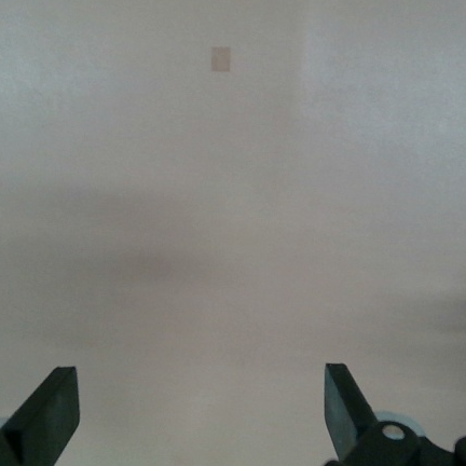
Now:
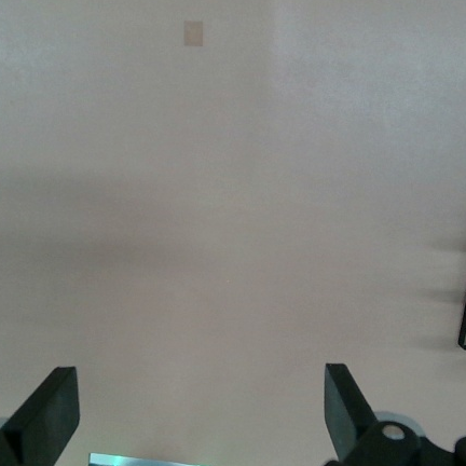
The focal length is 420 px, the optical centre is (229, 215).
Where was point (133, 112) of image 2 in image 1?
[159, 137]
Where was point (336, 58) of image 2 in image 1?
[366, 83]
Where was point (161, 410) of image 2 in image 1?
[179, 440]
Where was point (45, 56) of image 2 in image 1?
[76, 82]
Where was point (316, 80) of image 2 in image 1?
[345, 105]
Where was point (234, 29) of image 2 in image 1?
[262, 54]
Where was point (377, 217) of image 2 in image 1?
[408, 247]
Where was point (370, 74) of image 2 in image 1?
[402, 99]
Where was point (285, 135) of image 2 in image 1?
[312, 161]
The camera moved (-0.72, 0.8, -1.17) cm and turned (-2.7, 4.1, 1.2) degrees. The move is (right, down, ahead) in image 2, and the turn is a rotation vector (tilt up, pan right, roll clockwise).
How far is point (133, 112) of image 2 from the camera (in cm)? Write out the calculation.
Match in image 1: (159, 137)
Lens distortion: small
Without the rotation = (159, 137) rotated by (2.7, -4.1, -1.2) degrees = (125, 117)
Parallax in x = 125 - 133 = -8 px, too small to triangulate
Estimated depth: about 53.9 cm
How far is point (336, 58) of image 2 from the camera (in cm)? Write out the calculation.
Match in image 1: (366, 83)
Lens distortion: small
Without the rotation = (366, 83) rotated by (2.7, -4.1, -1.2) degrees = (332, 61)
Parallax in x = 332 - 336 = -4 px, too small to triangulate
Estimated depth: about 52.4 cm
